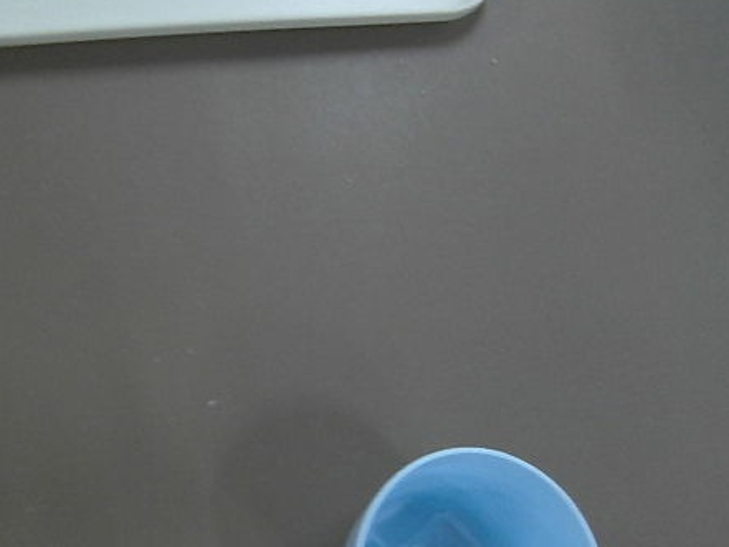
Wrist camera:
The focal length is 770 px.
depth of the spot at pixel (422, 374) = 0.325m
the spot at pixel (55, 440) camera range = 0.288m
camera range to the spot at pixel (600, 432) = 0.333m
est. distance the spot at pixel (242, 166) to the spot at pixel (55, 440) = 0.139m
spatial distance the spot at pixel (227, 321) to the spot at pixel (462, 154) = 0.136m
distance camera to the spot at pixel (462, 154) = 0.365m
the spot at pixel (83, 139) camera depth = 0.330m
